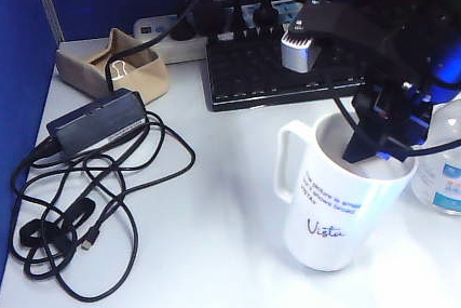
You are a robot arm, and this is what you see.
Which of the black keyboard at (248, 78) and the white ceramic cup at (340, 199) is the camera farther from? The black keyboard
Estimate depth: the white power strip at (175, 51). ~725 mm
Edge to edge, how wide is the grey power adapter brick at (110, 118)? ~44 mm
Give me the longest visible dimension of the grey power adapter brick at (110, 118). ~111 mm
